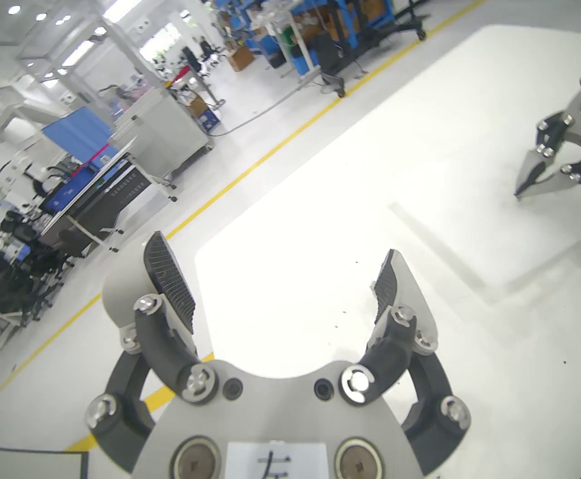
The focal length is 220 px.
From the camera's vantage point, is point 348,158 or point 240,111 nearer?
point 348,158

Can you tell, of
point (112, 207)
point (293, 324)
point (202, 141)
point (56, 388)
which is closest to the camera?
point (293, 324)

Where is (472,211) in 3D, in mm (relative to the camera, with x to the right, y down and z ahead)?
(269, -42, 294)

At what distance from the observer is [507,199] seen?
0.278 m

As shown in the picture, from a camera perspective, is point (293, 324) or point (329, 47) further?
point (329, 47)

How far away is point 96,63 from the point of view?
2.255m

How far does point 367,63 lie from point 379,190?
8.577 ft

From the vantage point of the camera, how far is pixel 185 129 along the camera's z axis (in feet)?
9.369

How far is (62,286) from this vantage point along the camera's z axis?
10.978ft

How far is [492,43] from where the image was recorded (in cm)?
44.6

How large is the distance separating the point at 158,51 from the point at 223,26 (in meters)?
1.827

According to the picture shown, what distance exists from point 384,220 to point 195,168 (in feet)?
10.237

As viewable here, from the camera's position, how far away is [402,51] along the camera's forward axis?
198.4cm

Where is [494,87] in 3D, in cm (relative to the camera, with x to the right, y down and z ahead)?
(41.7, -30.0, 38.0)

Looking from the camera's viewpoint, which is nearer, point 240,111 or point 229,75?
point 240,111

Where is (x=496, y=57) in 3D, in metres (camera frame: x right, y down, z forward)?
(0.474, -0.406, 0.417)

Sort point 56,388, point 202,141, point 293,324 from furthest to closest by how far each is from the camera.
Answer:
point 202,141 > point 56,388 > point 293,324

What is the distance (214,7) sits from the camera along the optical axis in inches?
198.11

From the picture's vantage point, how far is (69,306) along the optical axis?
109.79 inches

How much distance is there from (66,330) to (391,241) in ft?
12.081

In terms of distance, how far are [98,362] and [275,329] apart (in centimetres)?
241.9

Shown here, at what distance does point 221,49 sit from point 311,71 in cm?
485.9

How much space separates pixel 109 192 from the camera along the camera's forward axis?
8.479ft
